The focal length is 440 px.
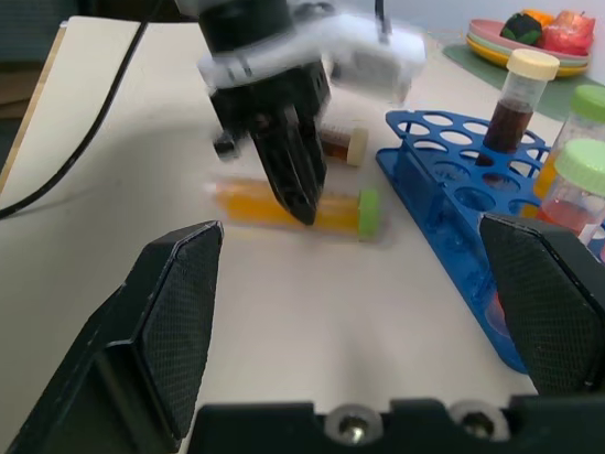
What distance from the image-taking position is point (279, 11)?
8.55 inches

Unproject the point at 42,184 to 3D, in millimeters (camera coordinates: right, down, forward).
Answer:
(-185, -30, 314)

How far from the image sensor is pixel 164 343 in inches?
2.68

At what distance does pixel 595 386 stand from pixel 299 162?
203mm

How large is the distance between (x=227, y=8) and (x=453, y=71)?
52.3cm

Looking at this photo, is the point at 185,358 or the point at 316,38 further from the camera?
the point at 316,38

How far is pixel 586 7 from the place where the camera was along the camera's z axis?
2.187 feet

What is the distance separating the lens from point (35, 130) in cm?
37.3

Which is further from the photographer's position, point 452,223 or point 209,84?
point 452,223

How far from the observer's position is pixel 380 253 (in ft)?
0.95

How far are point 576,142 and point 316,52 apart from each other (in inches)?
5.04

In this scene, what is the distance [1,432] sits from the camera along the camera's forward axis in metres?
0.18

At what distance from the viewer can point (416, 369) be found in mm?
221

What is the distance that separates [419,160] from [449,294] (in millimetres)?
101

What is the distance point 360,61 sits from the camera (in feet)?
0.68

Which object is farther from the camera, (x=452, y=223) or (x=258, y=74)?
(x=452, y=223)

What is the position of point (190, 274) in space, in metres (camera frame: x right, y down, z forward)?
(-0.021, 0.009, 0.081)

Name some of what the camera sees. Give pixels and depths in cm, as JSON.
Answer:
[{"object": "cream cap", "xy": [356, 147], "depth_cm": 36.7}]
